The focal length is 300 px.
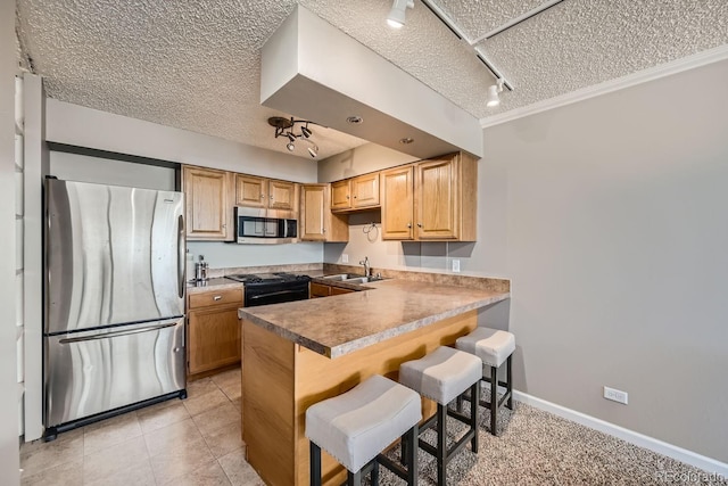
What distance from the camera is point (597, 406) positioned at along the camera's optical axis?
225 cm

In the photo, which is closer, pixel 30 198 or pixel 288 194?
pixel 30 198

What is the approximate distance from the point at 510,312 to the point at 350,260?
223 cm

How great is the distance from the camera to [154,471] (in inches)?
72.7

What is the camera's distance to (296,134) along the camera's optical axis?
333cm

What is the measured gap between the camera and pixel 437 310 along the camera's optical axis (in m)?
1.96

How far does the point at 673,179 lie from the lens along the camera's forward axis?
6.49 ft

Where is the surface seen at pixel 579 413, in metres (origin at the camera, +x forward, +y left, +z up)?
(2.32, -1.65, -1.31)

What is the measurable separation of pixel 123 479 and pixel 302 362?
1388 mm

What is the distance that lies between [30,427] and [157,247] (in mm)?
1432

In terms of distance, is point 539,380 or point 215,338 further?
point 215,338

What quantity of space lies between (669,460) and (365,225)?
3335 millimetres

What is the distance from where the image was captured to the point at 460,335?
2631 millimetres

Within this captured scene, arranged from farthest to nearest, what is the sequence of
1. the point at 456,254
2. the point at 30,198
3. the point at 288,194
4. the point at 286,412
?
the point at 288,194 → the point at 456,254 → the point at 30,198 → the point at 286,412

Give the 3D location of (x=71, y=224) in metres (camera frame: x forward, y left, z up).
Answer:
(2.21, 2.14, 0.13)

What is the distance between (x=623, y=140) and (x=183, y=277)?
366 cm

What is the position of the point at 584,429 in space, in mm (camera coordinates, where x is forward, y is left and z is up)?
(2244, -1632, -1383)

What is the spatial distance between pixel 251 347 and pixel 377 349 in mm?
763

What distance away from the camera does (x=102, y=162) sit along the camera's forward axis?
3025mm

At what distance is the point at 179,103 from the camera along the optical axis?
2631mm

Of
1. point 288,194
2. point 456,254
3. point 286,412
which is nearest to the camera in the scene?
point 286,412

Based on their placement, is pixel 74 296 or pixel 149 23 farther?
pixel 74 296

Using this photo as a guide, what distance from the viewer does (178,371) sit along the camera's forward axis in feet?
8.72
